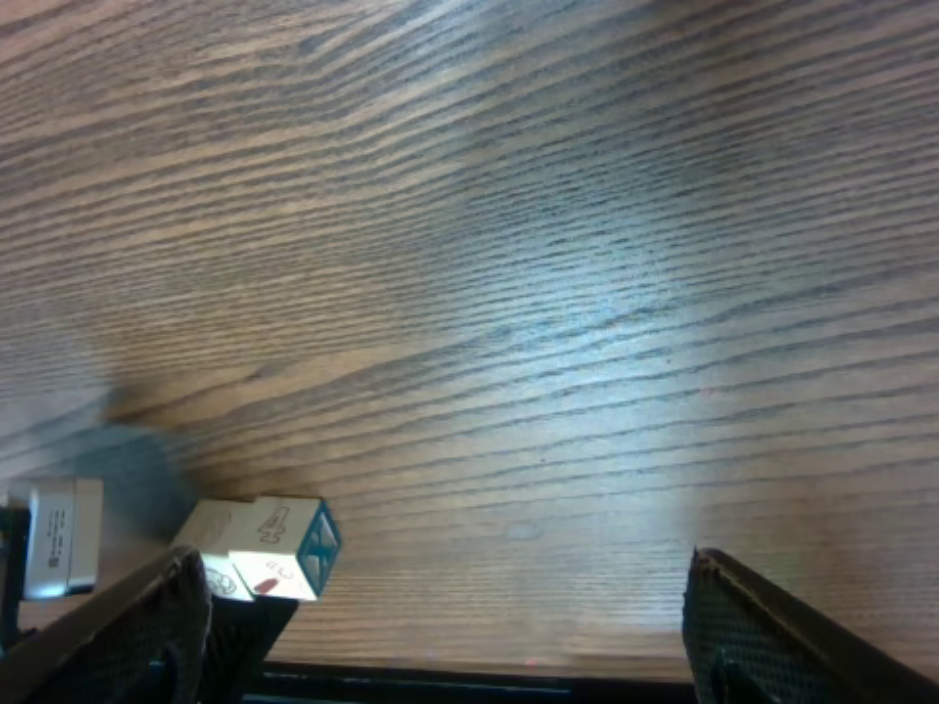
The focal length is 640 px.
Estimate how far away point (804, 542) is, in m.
0.216
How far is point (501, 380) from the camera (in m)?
0.204
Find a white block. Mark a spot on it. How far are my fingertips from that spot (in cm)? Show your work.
Where the fingertips would meet: pixel (441, 582), depth ≈ 9.5 cm
White block: pixel (216, 525), depth ≈ 26.5 cm
Forward = object depth − fingertip depth = 26.5 − 9.5 = 17.0 cm
Right of the fingertips ≈ -9.4 cm
Down from the fingertips ≈ 3.9 cm
Straight-line distance = √(forward² + right² + down²) = √(17.0² + (-9.4)² + 3.9²) = 19.8 cm
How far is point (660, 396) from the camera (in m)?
0.193
